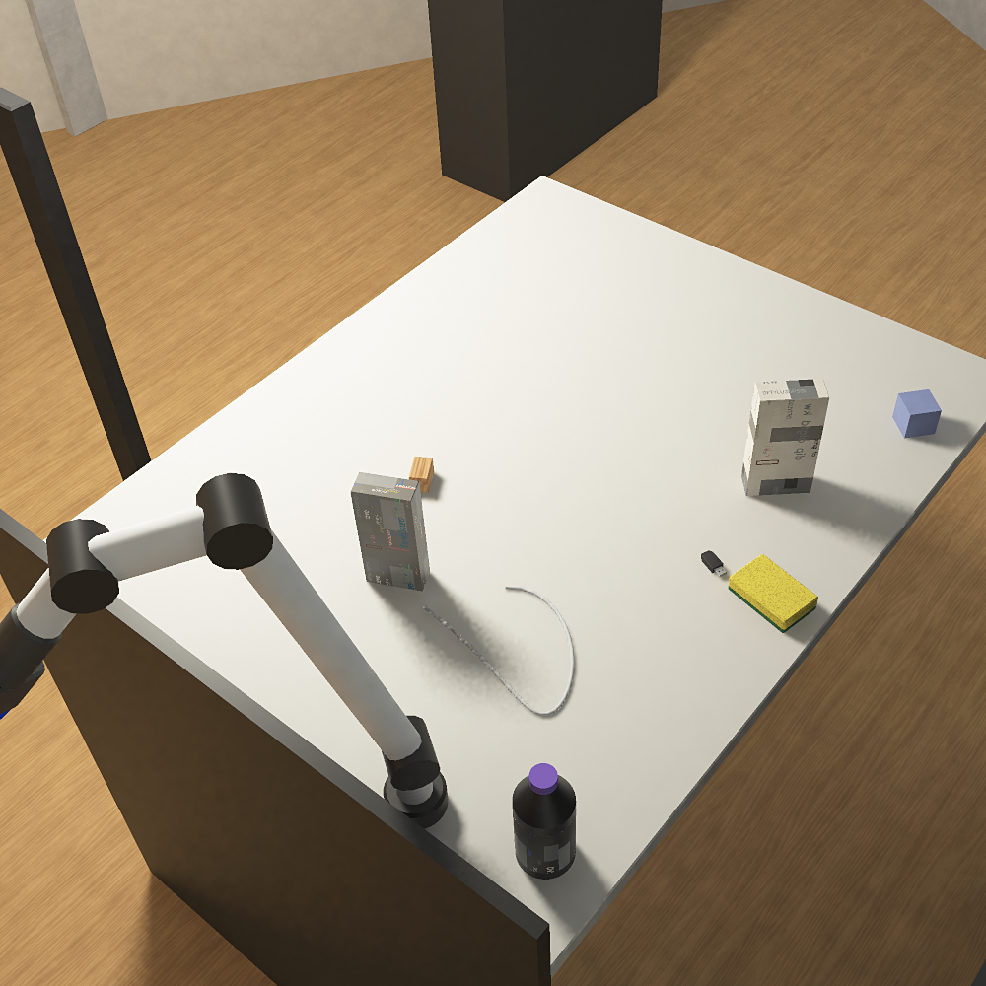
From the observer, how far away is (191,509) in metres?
1.079

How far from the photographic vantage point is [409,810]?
4.746 ft

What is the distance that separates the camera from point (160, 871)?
235.9cm

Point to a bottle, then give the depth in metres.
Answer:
[544, 822], 1.336 metres

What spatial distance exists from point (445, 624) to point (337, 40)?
10.810ft

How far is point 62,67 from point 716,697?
11.385ft

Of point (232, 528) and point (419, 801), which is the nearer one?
point (232, 528)

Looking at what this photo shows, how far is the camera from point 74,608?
109.1 centimetres

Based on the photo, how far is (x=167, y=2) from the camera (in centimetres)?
415.2

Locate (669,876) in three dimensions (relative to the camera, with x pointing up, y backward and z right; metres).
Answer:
(-0.717, -2.382, 0.330)

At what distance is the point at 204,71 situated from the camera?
171.31 inches

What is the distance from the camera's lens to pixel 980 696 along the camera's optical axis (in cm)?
262.4

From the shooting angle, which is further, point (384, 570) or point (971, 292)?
point (971, 292)

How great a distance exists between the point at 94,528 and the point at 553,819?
566mm

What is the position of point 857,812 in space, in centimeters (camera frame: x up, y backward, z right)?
(-61.8, -245.5, 70.3)

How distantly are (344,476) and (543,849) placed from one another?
0.698 meters

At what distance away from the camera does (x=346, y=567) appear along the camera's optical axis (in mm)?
1746

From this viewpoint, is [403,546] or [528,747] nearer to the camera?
[528,747]
